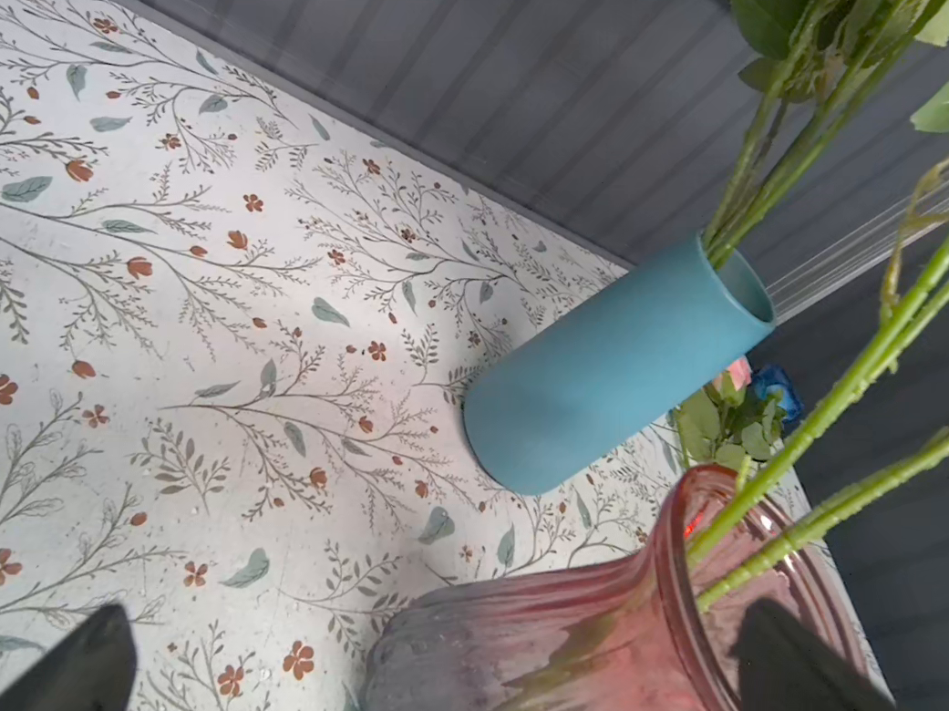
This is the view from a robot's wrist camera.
[INFO] the blue vase at <675, 321> or the pink vase at <535, 682> nearest fingertips: The pink vase
